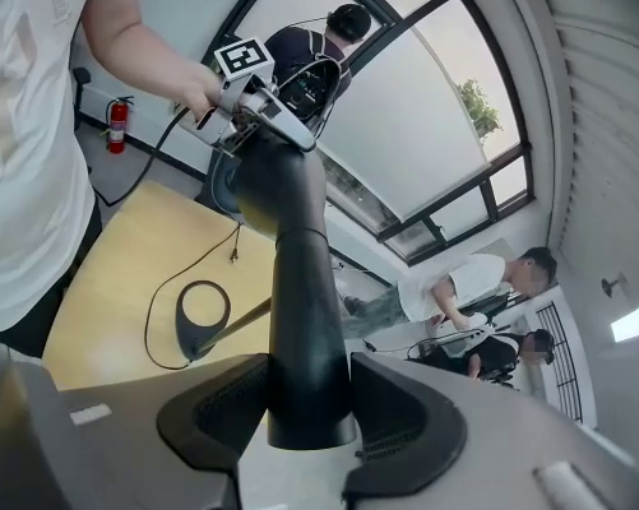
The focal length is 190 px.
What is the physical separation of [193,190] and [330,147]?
133.1 cm

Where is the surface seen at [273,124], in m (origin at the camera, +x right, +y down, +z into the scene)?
(-0.056, -0.166, 0.213)

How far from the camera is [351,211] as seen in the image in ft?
7.557

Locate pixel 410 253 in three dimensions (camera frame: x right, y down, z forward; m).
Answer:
(1.468, -0.035, 2.991)

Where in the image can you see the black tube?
(304,310)

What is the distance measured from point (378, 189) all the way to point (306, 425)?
2223 millimetres

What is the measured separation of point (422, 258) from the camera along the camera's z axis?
9.423 ft

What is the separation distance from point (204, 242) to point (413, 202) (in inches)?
88.81

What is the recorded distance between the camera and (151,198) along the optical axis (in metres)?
0.469

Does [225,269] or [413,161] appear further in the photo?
[413,161]

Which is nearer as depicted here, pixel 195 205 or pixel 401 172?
pixel 195 205

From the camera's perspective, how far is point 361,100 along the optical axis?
1.327 meters

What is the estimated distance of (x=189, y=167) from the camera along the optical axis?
4.765 feet

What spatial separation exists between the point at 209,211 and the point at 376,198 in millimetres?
1973

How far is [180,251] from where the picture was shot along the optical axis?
47.9cm

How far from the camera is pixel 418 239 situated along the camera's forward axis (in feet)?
8.944

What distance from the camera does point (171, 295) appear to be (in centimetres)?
41.4

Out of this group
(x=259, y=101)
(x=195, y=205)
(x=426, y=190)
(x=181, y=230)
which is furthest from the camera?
(x=426, y=190)
